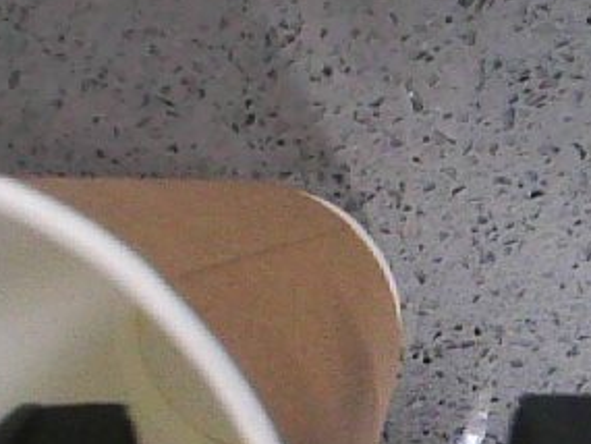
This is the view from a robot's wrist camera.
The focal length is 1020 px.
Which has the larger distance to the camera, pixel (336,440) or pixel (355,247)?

pixel (355,247)

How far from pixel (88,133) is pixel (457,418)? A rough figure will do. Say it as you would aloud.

eleven centimetres

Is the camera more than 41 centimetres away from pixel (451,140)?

no

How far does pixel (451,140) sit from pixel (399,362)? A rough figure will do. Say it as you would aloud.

five centimetres

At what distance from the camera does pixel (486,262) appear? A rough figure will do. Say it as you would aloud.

twenty-two centimetres

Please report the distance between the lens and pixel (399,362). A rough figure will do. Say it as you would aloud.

twenty-three centimetres

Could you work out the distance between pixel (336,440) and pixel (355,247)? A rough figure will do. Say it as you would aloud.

nine centimetres

